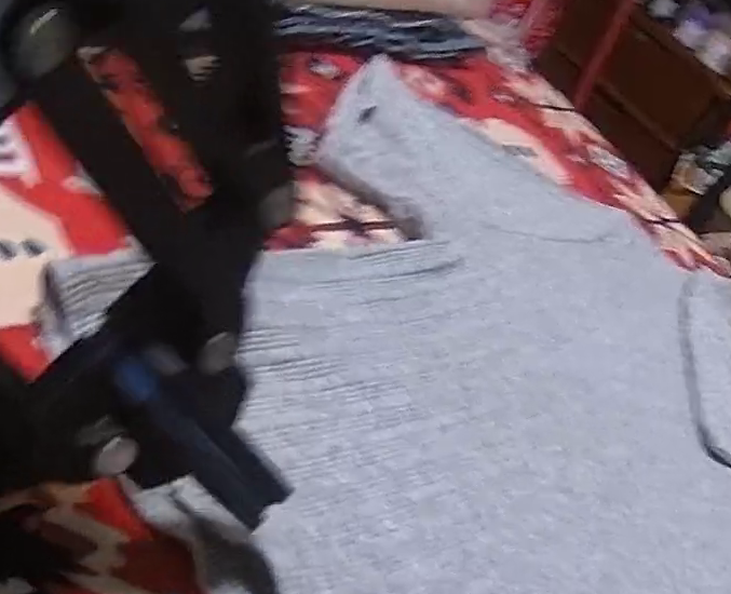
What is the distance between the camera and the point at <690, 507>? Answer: 0.314 m
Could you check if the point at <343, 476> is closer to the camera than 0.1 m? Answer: no
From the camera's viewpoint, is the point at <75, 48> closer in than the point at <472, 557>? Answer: yes
